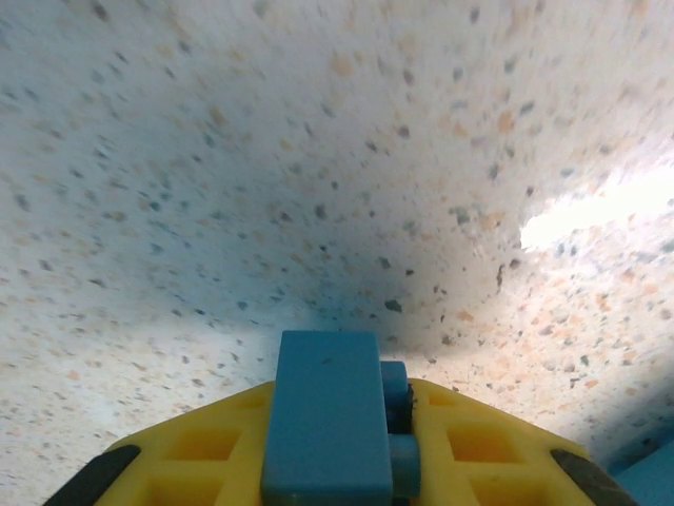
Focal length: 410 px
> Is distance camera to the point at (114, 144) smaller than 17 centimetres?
yes
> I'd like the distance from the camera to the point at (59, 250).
10.9 centimetres
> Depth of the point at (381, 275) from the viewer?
9.4 centimetres
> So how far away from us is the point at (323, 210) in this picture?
8.9 centimetres
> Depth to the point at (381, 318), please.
10.0 centimetres
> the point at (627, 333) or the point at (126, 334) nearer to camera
the point at (627, 333)
